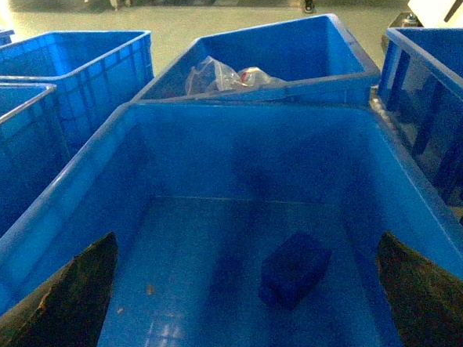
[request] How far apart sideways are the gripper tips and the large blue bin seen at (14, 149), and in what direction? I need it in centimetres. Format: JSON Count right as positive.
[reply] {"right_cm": -28.4}
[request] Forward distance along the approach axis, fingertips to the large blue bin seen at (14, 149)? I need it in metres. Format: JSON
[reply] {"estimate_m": 0.314}
